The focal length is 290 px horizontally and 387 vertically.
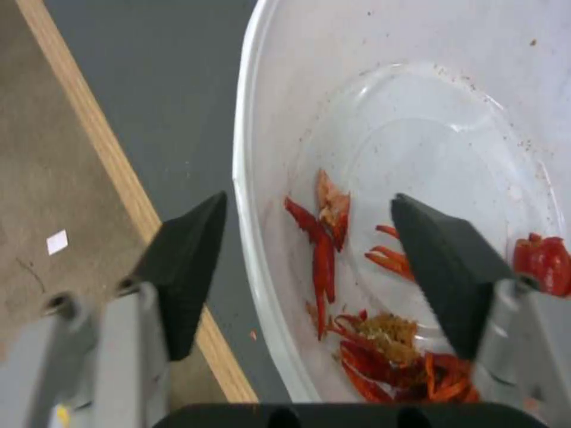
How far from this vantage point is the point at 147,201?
196 mm

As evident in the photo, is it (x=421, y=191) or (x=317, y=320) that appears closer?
(x=317, y=320)

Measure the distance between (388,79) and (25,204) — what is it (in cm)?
122.0

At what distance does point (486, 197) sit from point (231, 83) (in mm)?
194

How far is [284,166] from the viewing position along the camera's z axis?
0.196 m

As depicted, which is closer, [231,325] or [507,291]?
[507,291]

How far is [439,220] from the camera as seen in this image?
9.6cm

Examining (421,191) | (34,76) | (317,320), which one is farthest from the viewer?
(34,76)

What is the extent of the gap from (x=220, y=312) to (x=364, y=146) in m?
0.131

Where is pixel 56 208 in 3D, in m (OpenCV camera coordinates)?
(-0.782, -0.008, 0.970)

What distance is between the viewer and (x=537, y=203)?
0.626 ft

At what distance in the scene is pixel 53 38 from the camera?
0.222 m

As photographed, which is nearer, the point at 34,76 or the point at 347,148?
the point at 347,148

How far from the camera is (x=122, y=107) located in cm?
21.1

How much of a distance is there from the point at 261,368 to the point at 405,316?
0.094 metres

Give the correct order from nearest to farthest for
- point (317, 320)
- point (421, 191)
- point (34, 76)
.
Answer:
1. point (317, 320)
2. point (421, 191)
3. point (34, 76)

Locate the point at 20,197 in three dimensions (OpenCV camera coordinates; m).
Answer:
(-0.905, -0.037, 0.972)

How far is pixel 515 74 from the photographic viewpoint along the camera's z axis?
0.629 feet

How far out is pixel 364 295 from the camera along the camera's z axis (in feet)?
0.614

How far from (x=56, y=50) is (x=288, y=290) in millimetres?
224

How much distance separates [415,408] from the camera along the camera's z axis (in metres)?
0.049

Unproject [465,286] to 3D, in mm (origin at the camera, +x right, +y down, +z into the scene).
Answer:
(49, 15, 79)

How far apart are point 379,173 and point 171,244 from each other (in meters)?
0.157
